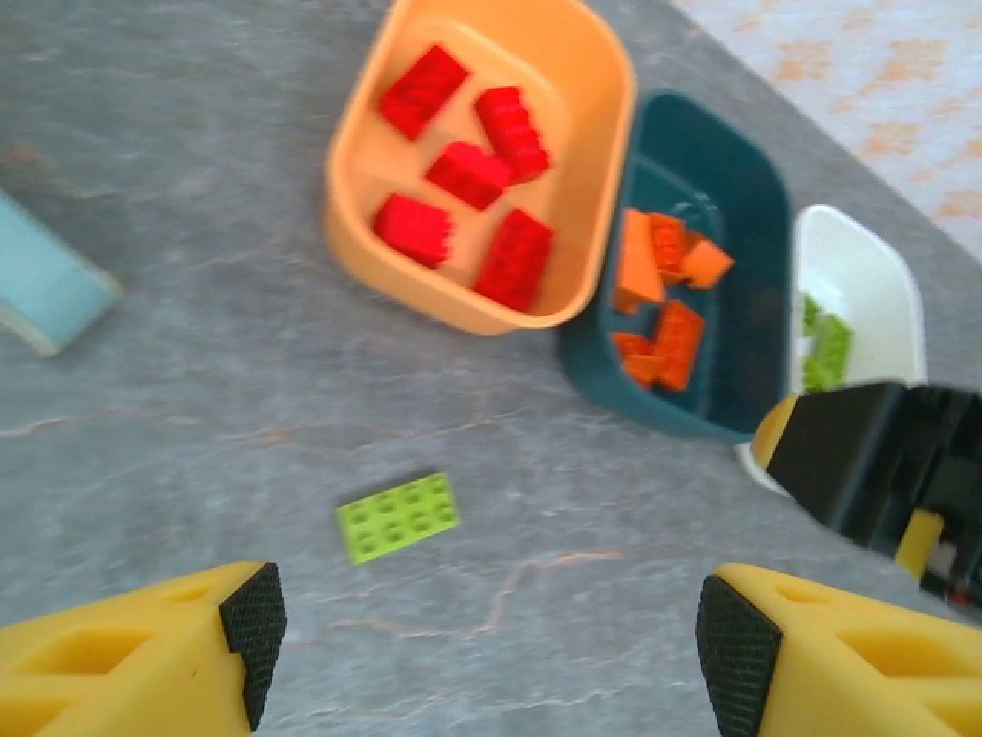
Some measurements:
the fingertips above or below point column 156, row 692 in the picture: above
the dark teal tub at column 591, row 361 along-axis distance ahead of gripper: 10.6 in
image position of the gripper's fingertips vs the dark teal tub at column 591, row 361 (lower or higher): lower
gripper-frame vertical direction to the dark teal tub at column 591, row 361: down
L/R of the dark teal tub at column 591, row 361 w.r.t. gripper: right
